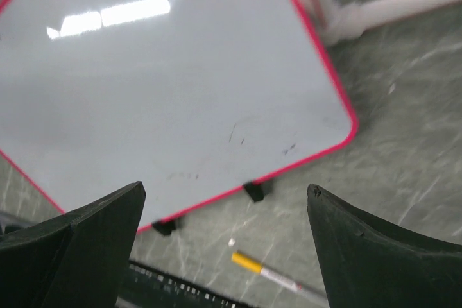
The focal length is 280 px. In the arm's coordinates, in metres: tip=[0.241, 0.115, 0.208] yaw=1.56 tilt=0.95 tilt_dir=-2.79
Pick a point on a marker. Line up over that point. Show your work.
Marker: pixel (241, 259)
Spot straight below the gripper: (305, 167)
Offset right in the image ≈ -0.080 m
Offset up in the image ≈ -0.120 m
Image right, in the arm's axes = (cos(yaw), sin(yaw)) = (cos(1.56), sin(1.56)) = (0.011, 1.000)
Image up, in the arm's axes = (-sin(yaw), cos(yaw)) = (-1.000, 0.011)
Move = offset right × image right + offset up × image up = -0.080 × (0.011, 1.000) + (-0.120) × (-1.000, 0.011) = (0.119, -0.081) m
Target = tip + move = (0.241, 0.115) + (0.119, -0.081) = (0.360, 0.034) m
Length of the move = √(0.119² + (-0.081)²) = 0.144 m
Lined up before the move (within 0.02 m)? 0.144 ≥ 0.02, so no
